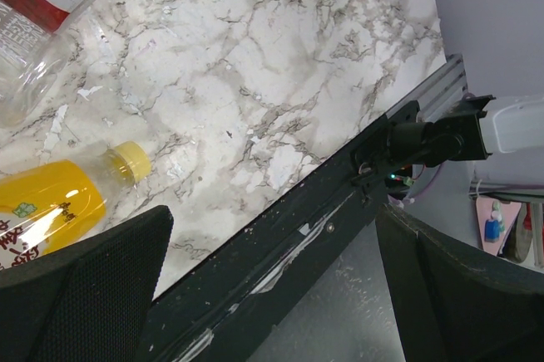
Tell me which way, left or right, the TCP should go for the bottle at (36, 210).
Left, that's it.
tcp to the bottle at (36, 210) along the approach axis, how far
The bottle at (36, 210) is 3.1 cm ahead.
